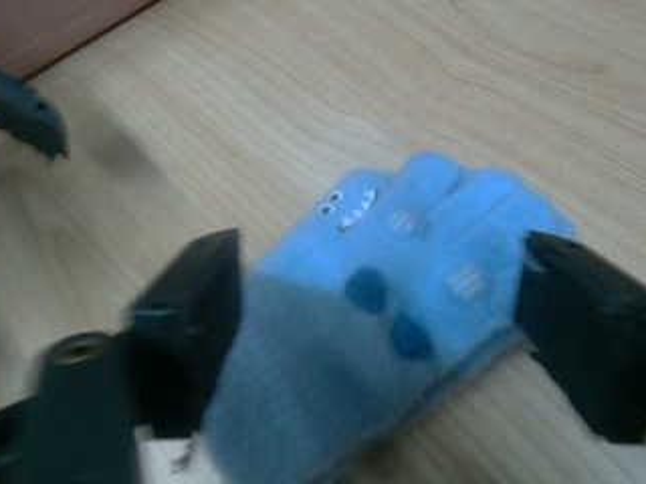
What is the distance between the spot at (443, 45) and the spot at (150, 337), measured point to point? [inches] ~8.0 in
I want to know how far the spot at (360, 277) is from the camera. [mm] 129 mm.
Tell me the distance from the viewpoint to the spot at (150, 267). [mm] I'd say 176 mm.
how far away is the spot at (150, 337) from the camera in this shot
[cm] I'd say 6.6 cm.
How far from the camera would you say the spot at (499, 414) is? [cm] About 13.4 cm from the camera.
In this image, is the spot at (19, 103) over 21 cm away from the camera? No
